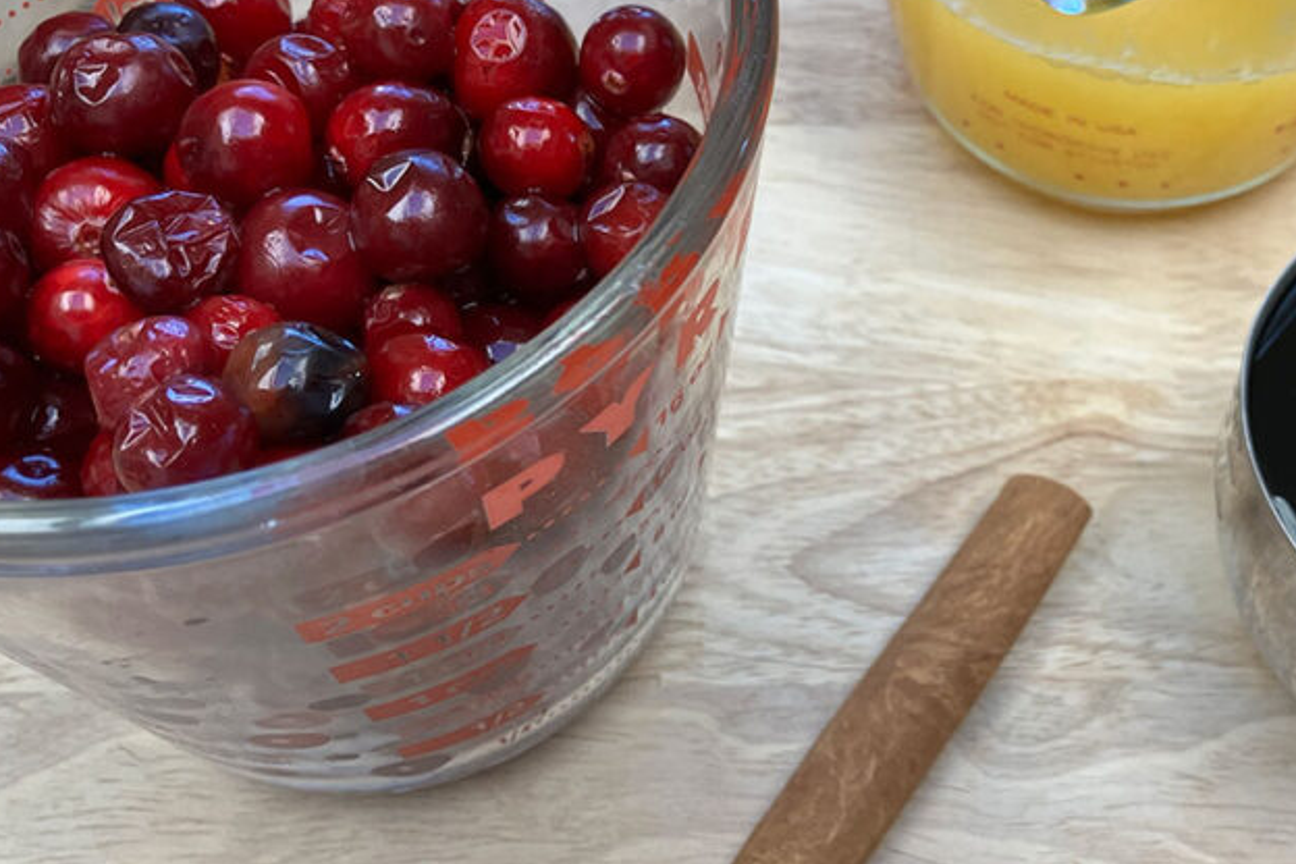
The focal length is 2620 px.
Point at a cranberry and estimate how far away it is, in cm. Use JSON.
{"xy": [121, 94], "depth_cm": 28.8}
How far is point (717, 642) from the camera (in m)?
0.33
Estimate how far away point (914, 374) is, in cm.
35.1
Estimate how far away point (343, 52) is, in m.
0.30
